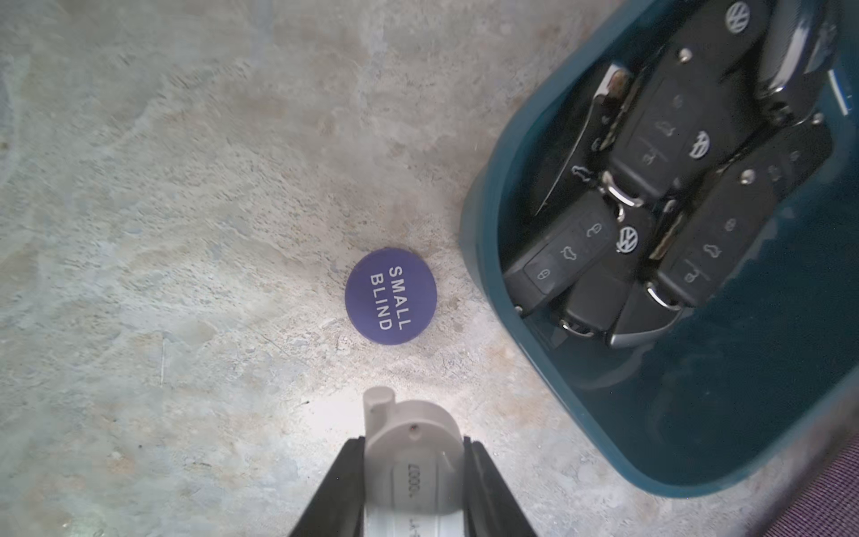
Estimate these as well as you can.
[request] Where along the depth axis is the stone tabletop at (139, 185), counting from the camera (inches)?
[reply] 5.2 inches
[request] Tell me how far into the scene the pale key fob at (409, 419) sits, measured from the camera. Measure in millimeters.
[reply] 82 millimeters
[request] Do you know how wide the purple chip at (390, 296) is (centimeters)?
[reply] 4.6 centimeters
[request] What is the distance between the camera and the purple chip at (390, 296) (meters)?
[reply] 0.151 meters
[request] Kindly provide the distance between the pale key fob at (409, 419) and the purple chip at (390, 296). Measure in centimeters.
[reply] 7.6 centimeters
